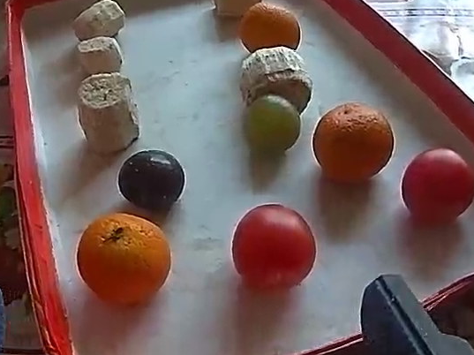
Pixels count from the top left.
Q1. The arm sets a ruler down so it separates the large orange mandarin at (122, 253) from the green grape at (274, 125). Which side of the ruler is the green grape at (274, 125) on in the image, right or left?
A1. Right

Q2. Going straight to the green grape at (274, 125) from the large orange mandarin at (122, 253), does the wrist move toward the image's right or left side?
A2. Right

